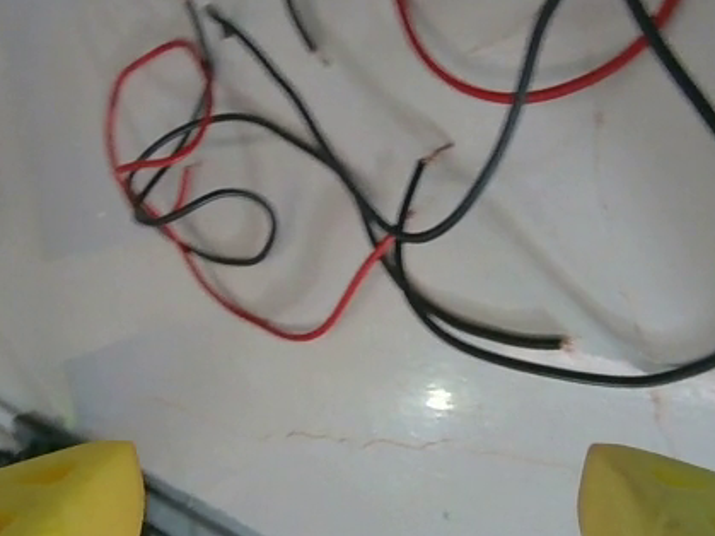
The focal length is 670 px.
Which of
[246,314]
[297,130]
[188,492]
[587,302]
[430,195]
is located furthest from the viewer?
[188,492]

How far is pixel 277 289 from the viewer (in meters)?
0.29

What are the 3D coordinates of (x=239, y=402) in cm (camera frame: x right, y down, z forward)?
(-5.7, 6.5, 33.0)

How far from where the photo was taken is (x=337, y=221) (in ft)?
0.83

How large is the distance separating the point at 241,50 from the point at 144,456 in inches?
10.76

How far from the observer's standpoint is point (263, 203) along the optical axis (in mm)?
277

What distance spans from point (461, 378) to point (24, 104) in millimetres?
348

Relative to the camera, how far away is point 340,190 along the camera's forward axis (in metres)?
0.25

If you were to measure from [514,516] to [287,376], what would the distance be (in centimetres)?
11.4

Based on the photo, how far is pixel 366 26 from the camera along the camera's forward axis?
220mm

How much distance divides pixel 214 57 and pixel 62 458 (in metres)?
0.23

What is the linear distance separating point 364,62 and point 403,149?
0.108 feet

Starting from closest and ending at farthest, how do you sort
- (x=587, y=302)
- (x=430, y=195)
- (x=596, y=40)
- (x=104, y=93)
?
(x=596, y=40)
(x=587, y=302)
(x=430, y=195)
(x=104, y=93)

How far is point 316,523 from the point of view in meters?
0.31

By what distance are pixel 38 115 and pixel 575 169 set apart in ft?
1.17

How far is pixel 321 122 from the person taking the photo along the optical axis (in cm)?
24.5

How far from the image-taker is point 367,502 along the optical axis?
0.28 metres

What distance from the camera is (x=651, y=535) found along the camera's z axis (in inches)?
2.97

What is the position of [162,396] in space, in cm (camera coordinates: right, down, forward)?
(-11.1, 7.3, 38.5)

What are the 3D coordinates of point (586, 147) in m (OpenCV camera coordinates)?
(0.062, -0.033, 0.180)

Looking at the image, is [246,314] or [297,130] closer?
[297,130]

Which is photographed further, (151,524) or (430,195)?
(151,524)

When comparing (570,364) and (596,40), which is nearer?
(596,40)
